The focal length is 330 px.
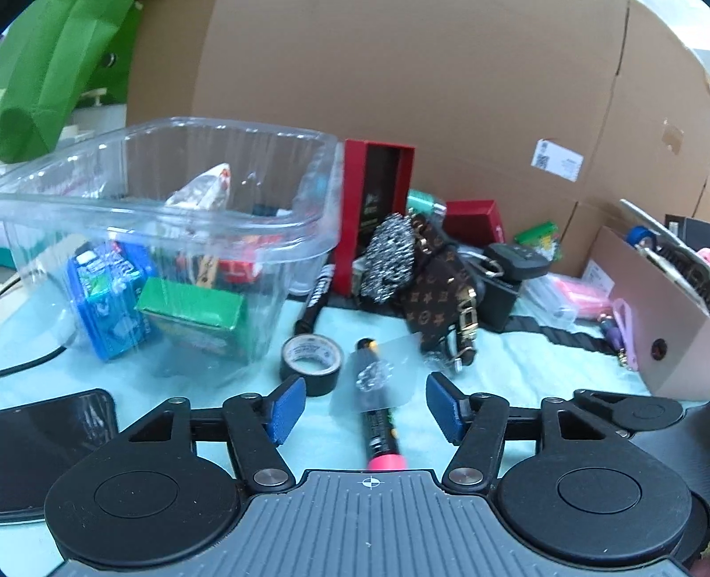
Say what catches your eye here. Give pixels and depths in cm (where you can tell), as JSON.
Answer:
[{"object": "steel scourer", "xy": [391, 262], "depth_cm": 27.6}, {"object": "brown patterned pouch", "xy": [439, 284], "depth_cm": 26.1}, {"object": "marker", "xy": [380, 437], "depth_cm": 16.7}, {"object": "small clear bag", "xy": [377, 377]}, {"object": "phone", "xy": [49, 440]}, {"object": "teal table", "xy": [524, 369], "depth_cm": 26.7}]

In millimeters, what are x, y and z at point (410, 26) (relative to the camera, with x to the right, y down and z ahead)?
(48, -316, 285)

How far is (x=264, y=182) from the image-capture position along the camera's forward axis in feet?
1.21

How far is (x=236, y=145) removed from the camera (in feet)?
1.11

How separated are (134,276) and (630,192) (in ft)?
2.02

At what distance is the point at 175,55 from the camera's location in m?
0.28

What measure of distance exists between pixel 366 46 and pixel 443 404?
0.38 meters

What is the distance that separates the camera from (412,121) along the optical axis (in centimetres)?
35.3

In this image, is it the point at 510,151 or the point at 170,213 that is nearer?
the point at 170,213

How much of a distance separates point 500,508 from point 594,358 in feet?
1.15

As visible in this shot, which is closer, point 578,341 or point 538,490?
point 538,490

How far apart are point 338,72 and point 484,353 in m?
0.34

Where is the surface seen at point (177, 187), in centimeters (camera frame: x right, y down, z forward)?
(-24.7, -14.6, 36.0)

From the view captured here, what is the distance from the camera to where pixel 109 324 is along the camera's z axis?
15.4 centimetres

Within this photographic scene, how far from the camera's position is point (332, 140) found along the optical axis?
34.2 centimetres

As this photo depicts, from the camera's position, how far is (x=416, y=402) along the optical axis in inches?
8.34

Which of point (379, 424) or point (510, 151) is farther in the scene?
point (510, 151)

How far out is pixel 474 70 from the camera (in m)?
0.31
